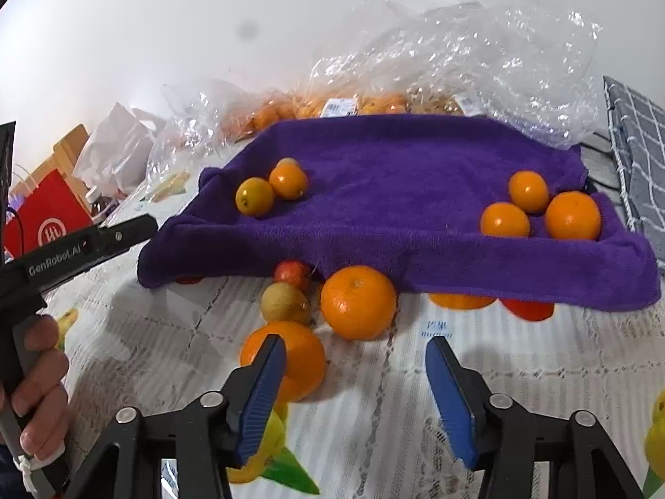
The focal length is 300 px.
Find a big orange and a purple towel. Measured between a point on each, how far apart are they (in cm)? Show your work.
Big orange: at (358, 296), depth ≈ 14.8 cm
Purple towel: at (396, 199), depth ≈ 24.0 cm
Difference in the image plane ≈ 7.6 cm
Depth difference = 24.0 − 14.8 = 9.2 cm
Straight-line distance = √(difference in the image plane² + depth difference²) = √(7.6² + 9.2²) = 11.9 cm
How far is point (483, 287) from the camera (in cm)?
16.5
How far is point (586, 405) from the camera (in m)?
0.108
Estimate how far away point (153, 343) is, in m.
0.172
